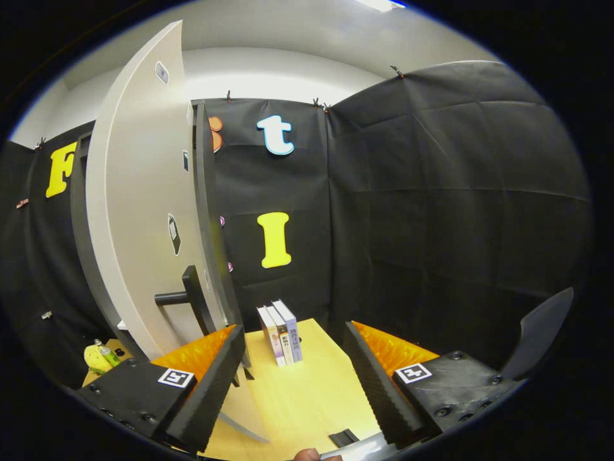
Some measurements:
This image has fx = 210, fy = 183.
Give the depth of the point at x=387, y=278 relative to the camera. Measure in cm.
87.4cm

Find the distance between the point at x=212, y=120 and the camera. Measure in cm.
83.1cm

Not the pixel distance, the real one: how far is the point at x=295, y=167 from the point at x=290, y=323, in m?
0.836m

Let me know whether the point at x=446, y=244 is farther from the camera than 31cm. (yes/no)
yes

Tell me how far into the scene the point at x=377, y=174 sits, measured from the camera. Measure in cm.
84.3cm

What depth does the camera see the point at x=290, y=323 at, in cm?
55.0cm

